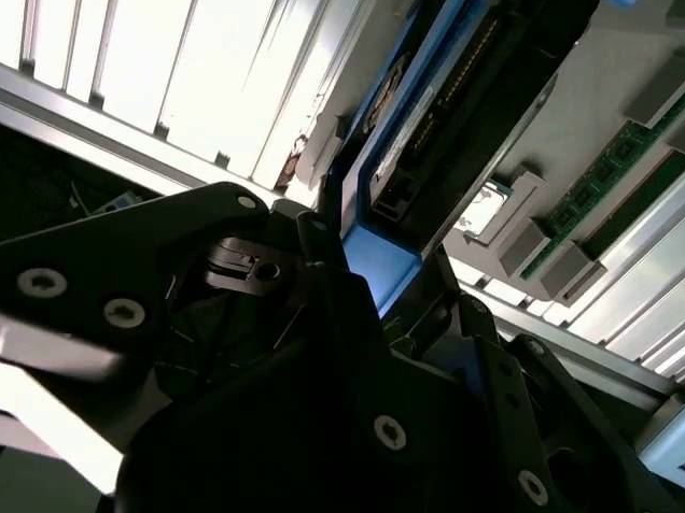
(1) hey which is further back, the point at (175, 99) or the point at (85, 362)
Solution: the point at (175, 99)
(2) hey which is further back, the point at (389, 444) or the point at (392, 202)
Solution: the point at (392, 202)
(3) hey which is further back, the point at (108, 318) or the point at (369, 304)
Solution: the point at (369, 304)
